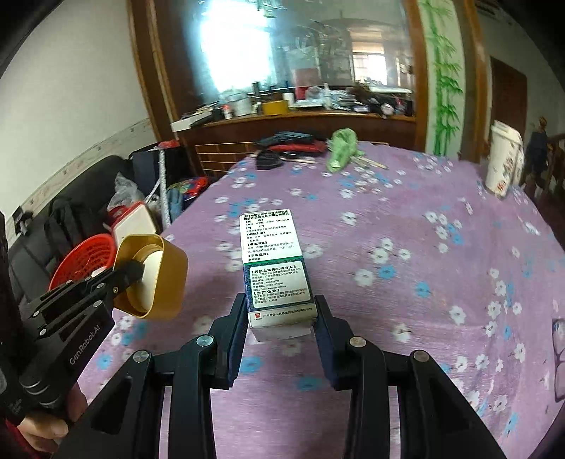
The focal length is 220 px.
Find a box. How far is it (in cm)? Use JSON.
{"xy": [281, 306], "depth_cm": 10.3}
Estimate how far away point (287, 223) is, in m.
0.135
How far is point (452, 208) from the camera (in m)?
0.310
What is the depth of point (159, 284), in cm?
13.0
